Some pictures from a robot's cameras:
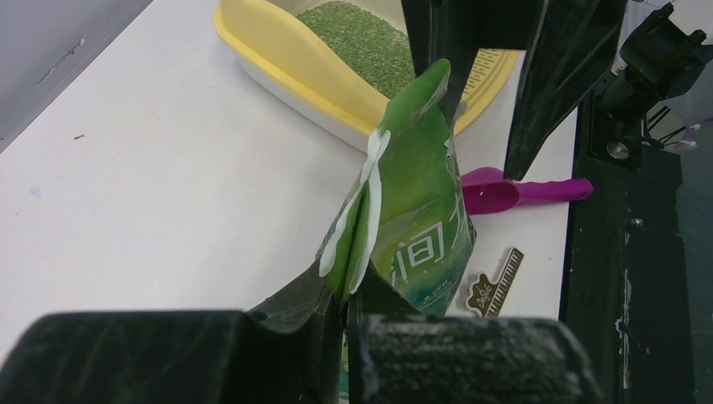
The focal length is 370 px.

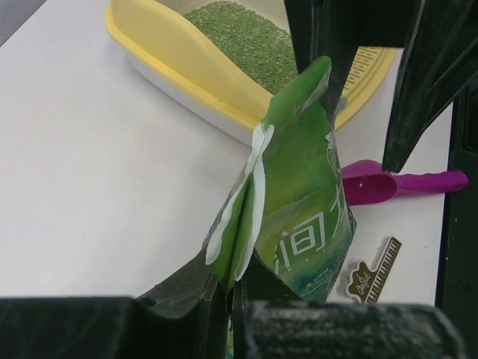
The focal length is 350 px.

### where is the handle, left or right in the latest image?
right

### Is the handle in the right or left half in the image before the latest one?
right

